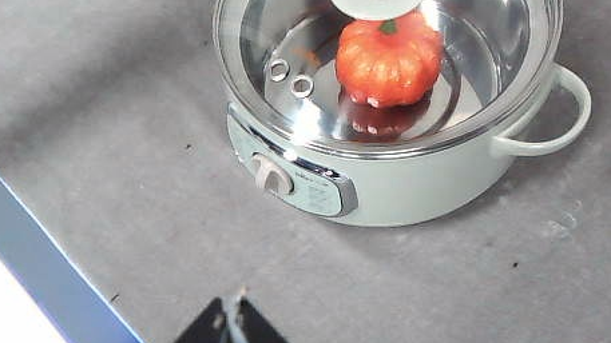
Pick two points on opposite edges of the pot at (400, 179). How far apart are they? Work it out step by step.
Real size ≈ 23.4 cm
Edges: (227, 100), (562, 8)
Size in the image = √((562 - 227)² + (100 - 8)²) = 347 px
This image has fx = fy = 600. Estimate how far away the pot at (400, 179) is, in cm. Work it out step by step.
Distance from the camera = focal length · real size / size in the image = 600 · 23.4 / 347 = 40.5 cm
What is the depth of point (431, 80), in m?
0.468
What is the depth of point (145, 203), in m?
0.559
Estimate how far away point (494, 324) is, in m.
0.458
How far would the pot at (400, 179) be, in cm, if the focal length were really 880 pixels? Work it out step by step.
Distance from the camera = focal length · real size / size in the image = 880 · 23.4 / 347 = 59.3 cm
